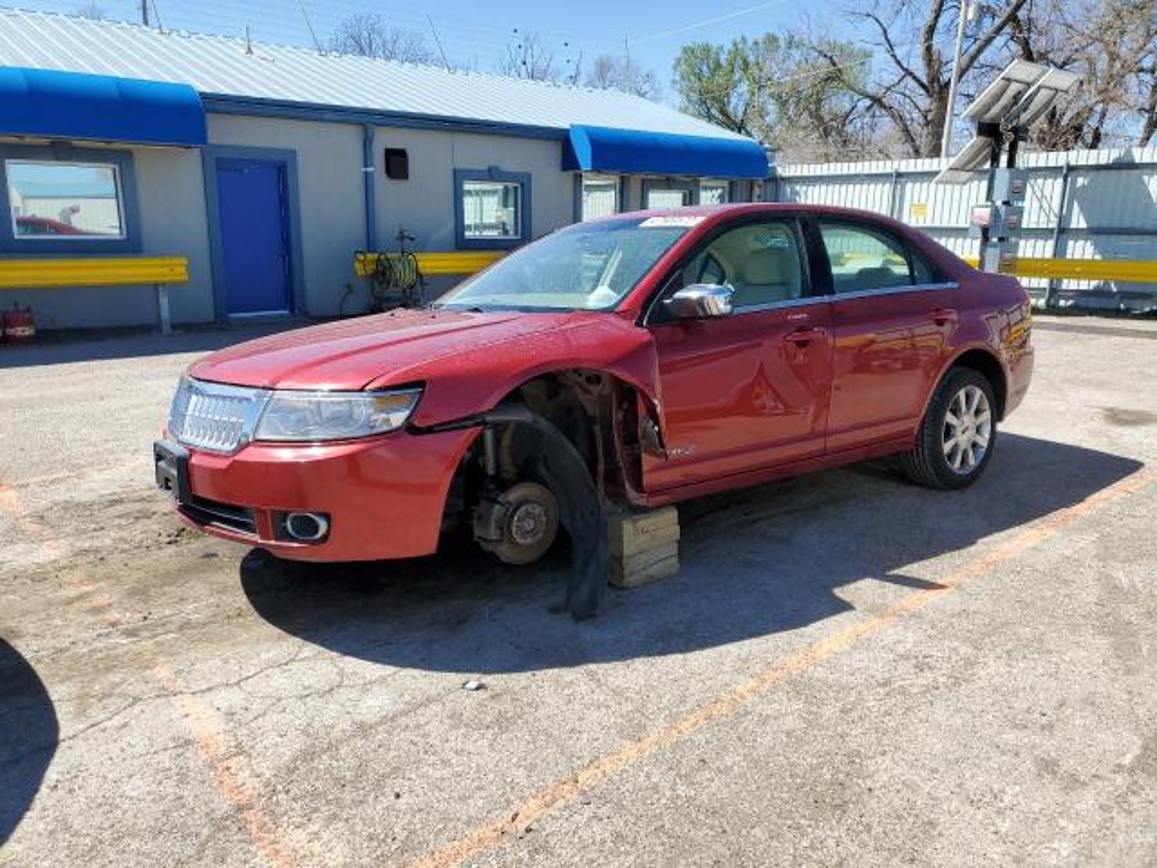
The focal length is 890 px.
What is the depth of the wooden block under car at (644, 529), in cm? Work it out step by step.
Edges: (609, 534), (680, 529)
Physical span ≈ 31.9 cm
Apparent span = sqrt((680 - 609)^2 + (534 - 529)^2) = 71 px
Distance = focal length * physical span / apparent span = 890 * 31.9 / 71 = 399.9 cm
